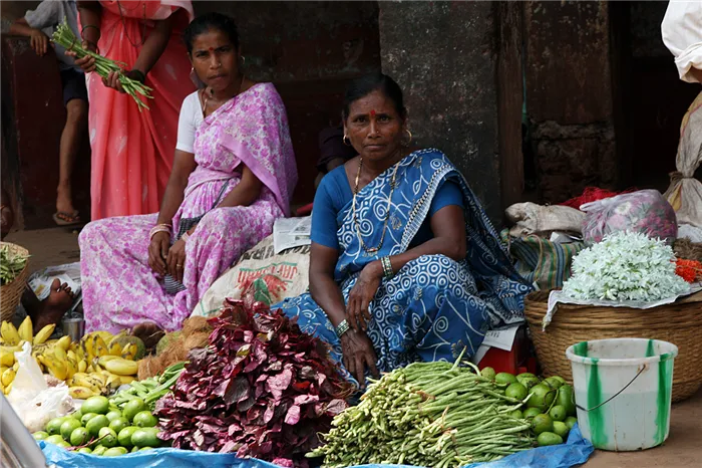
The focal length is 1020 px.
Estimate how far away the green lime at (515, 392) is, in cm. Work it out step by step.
Edge pixels: (504, 391), (528, 391)
Physical span ≈ 9.0 cm
Span in the image = 528 − 504 = 24 px
Distance = focal length × physical span / span in the image = 1020 × 9.0 / 24 = 382.5 cm
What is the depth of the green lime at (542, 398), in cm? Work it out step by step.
Edge pixels: (544, 384), (538, 408)
Physical span ≈ 9.3 cm
Span in the image = √((544 − 538)² + (408 − 384)²) = 25 px
Distance = focal length × physical span / span in the image = 1020 × 9.3 / 25 = 379.4 cm
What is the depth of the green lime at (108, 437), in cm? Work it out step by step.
Edge pixels: (108, 426), (108, 447)
Physical span ≈ 8.0 cm
Span in the image = 447 − 426 = 21 px
Distance = focal length × physical span / span in the image = 1020 × 8.0 / 21 = 388.6 cm
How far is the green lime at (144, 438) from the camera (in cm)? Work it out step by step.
Edge pixels: (130, 441), (161, 441)
Physical span ≈ 11.5 cm
Span in the image = 161 − 130 = 31 px
Distance = focal length × physical span / span in the image = 1020 × 11.5 / 31 = 378.4 cm
